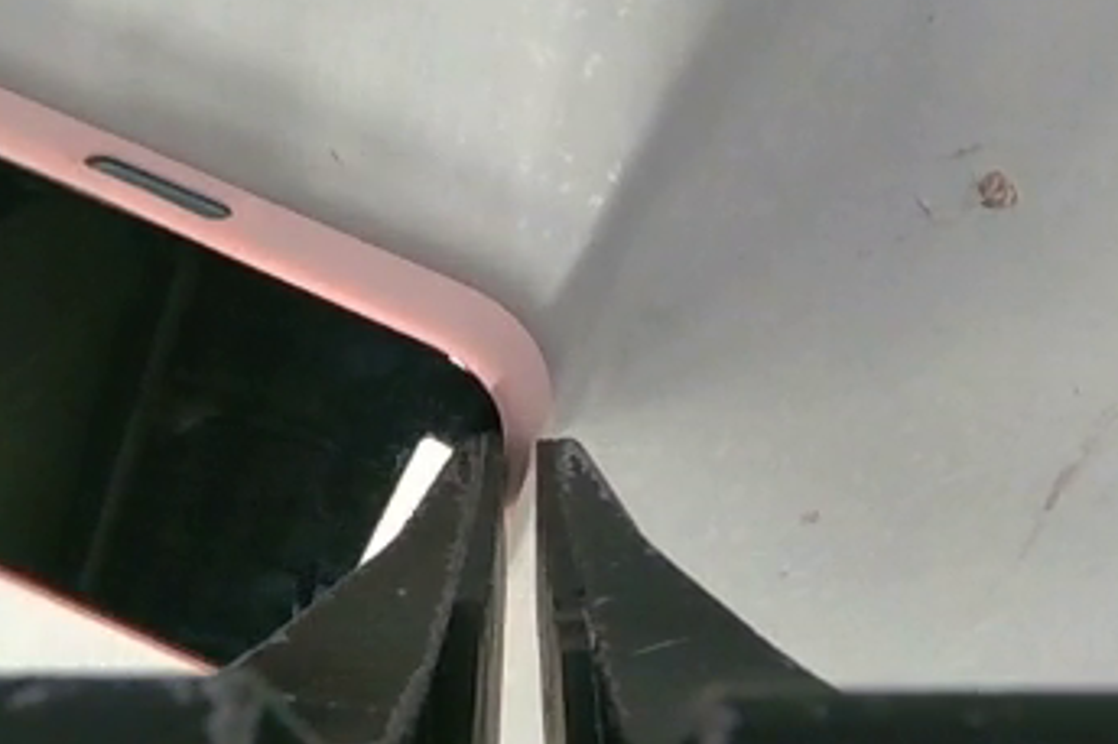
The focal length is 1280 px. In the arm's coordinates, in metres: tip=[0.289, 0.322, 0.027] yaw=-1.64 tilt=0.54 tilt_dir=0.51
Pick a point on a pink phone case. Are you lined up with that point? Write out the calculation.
Pink phone case: pixel (333, 264)
Spot straight below the gripper: (533, 445)
Gap right in the image ≈ -0.025 m
Gap up in the image ≈ 0.020 m
Image right, in the arm's axes = (cos(yaw), sin(yaw)) = (cos(-1.64), sin(-1.64)) = (-0.069, -0.998)
Image up, in the arm's axes = (-sin(yaw), cos(yaw)) = (0.998, -0.069)
Move = gap right × image right + gap up × image up = -0.025 × (-0.069, -0.998) + 0.020 × (0.998, -0.069) = (0.022, 0.024) m
Target = tip + move = (0.289, 0.322) + (0.022, 0.024) = (0.311, 0.346) m
Length of the move = √(0.022² + 0.024²) = 0.033 m
Lined up (within 0.02 m)? 0.033 ≥ 0.02, so no
